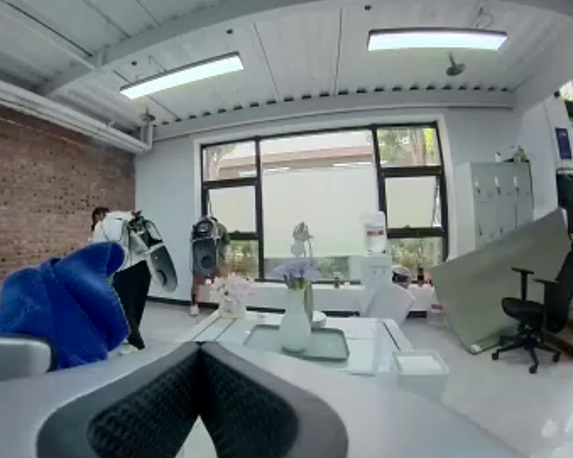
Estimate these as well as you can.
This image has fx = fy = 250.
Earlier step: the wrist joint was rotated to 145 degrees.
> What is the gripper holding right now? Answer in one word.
Nothing
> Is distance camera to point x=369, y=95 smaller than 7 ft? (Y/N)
N.
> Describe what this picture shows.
A wide-angle view from a gripper shows a bright room with a white table holding a vase of flowers, two people near the windows, a brick wall on the left and an office chair on the right.
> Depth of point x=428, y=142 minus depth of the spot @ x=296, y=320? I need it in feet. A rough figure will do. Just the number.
9
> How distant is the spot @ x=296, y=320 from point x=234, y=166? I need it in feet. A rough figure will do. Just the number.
11
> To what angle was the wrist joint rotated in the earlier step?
The wrist joint was rotated to 145 degrees.
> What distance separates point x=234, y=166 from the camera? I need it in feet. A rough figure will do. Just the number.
13
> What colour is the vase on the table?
The vase is white.
